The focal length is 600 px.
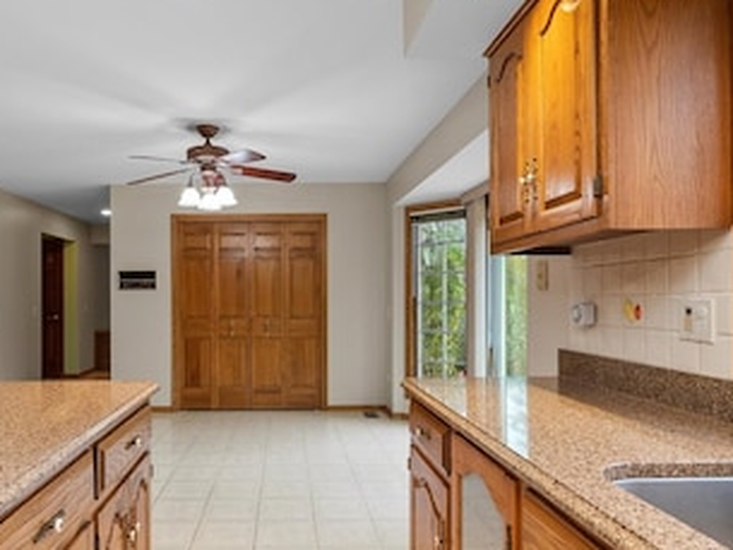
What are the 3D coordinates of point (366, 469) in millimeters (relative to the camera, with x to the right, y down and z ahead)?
(-27, 1368, 4137)

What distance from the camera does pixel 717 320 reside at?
172 centimetres

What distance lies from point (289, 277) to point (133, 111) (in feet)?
9.23

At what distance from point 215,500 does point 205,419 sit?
2.33 m

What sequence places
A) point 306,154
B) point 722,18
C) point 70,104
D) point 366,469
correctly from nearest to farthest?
point 722,18, point 70,104, point 366,469, point 306,154

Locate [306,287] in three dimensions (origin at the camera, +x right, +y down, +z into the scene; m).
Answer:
(-0.67, 0.14, 6.20)

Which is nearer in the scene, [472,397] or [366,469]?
[472,397]

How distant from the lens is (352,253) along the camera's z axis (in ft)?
20.4

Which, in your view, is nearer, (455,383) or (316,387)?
(455,383)

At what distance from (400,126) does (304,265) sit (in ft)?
7.64

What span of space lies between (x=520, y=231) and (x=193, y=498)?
252 centimetres

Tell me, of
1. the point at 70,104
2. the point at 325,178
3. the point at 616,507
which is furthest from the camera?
the point at 325,178

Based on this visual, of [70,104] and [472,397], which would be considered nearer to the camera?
[472,397]

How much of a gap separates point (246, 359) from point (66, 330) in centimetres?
346

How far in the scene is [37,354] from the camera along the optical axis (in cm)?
679

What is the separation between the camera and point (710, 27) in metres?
1.71

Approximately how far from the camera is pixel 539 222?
6.39 feet

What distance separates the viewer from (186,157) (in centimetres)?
442

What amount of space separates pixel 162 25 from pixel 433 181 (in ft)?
8.49

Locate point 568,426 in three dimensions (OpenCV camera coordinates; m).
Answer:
(0.47, 0.37, 1.49)

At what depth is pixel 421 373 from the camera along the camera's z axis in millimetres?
5686

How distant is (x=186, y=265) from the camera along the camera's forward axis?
238 inches

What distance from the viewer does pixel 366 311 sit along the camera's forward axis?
6.23m
